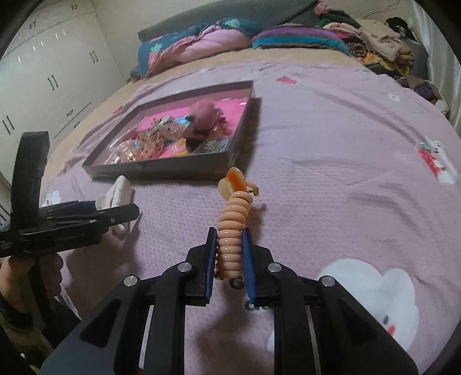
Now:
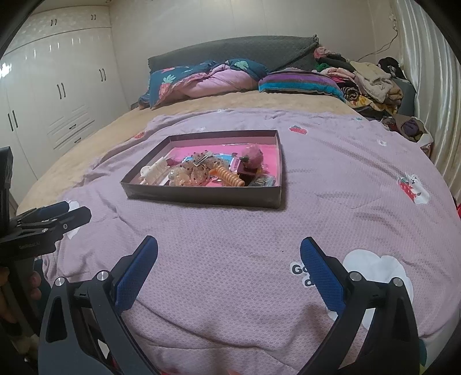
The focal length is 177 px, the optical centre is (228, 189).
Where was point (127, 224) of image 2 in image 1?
hidden
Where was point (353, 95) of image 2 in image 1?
[360, 52]
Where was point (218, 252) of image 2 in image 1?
[147, 244]
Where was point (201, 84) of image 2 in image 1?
[191, 48]
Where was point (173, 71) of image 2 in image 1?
[161, 39]
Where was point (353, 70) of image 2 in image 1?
[358, 26]
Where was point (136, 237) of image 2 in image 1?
hidden
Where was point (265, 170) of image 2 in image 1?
[229, 130]
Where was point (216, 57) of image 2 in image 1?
[208, 20]
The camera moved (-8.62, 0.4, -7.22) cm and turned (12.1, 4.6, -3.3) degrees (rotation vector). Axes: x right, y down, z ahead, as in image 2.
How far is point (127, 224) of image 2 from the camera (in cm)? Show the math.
Match in image 1: hidden, so can't triangulate
Estimated depth ~ 26.6 cm
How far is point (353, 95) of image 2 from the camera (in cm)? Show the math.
Match in image 1: (360, 52)
Lens distortion: too large to triangulate
Estimated depth ~ 113.2 cm
